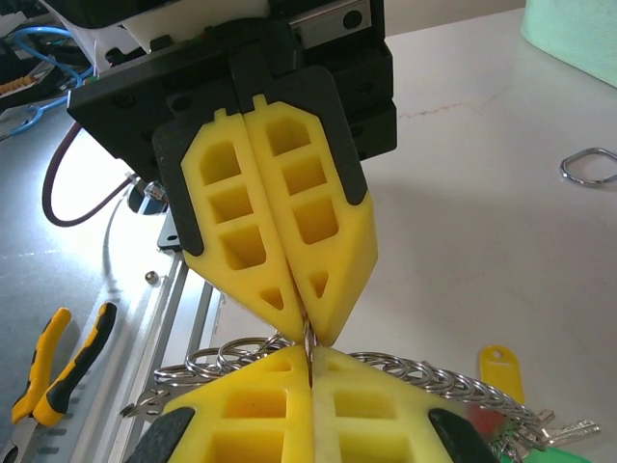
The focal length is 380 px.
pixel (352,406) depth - 7 centimeters
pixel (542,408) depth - 21 centimeters
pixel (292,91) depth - 10 centimeters
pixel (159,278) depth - 35 centimeters
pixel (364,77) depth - 13 centimeters
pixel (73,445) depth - 27 centimeters
